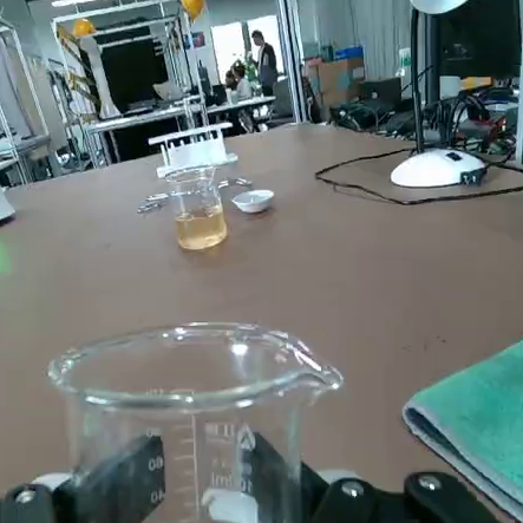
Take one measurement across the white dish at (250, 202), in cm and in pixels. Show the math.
Physical size ≈ 6.2 cm
Opposite edges: (233, 201), (272, 201)
Apparent size = 272 - 233 = 39 px
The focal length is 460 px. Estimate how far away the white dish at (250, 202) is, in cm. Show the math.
Distance = focal length × physical size / apparent size = 460 × 6.2 / 39 = 73.1 cm
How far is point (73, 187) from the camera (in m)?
1.369
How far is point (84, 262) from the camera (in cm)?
67.0
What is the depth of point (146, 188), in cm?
112.1
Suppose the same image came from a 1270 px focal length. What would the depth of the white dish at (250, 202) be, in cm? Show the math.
Distance = focal length × physical size / apparent size = 1270 × 6.2 / 39 = 201.9 cm
